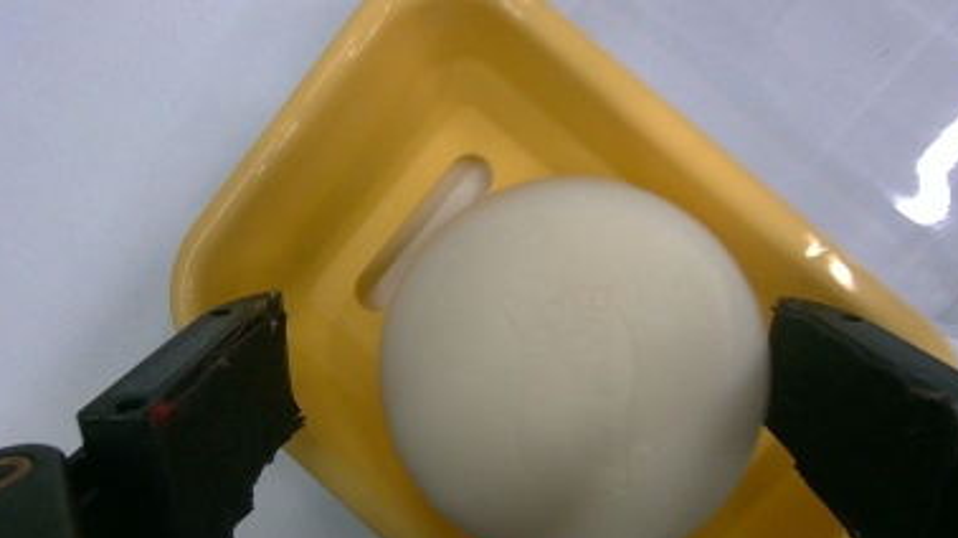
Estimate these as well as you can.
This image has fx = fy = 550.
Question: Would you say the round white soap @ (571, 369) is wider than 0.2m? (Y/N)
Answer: N

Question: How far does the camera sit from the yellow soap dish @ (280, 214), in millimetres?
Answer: ~113mm

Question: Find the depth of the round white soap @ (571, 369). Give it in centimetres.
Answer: ~8.4cm

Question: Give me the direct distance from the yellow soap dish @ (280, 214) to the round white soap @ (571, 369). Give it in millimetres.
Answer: ~68mm

